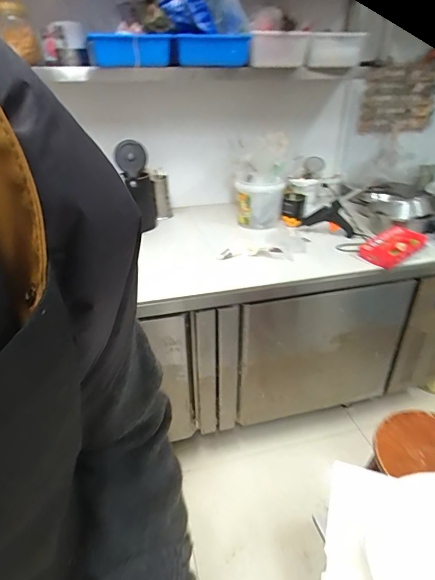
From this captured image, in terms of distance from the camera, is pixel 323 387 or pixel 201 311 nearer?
pixel 201 311

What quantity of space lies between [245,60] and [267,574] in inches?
65.72

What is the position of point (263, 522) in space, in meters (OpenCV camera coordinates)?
(0.166, 0.832, 1.339)

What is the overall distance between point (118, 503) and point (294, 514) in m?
1.260

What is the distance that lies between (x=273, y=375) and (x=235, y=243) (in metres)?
0.520

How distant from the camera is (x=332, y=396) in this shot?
5.220 feet

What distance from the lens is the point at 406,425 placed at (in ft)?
3.184

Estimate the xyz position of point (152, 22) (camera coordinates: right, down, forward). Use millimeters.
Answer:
(-215, -886, 1236)

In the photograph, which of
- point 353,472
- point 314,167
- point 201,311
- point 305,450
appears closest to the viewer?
point 353,472

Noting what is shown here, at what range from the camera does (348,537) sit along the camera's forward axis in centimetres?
55.6

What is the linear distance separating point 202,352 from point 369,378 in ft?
2.612

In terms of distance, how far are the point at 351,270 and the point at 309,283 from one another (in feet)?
0.723

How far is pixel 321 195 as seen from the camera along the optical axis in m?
1.899

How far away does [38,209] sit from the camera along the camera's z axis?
15.4 cm

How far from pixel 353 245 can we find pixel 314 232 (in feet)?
0.538

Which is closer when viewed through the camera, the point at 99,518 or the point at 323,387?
the point at 99,518

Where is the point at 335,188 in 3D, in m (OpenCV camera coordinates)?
(0.581, -0.500, 1.843)

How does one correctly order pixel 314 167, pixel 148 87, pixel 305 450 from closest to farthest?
1. pixel 148 87
2. pixel 305 450
3. pixel 314 167

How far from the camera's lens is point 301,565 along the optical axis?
4.008ft

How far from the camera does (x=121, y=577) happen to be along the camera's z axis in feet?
0.923

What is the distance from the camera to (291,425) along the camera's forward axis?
154.9cm

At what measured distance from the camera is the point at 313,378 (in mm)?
1481

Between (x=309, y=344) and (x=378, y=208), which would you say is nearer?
(x=309, y=344)
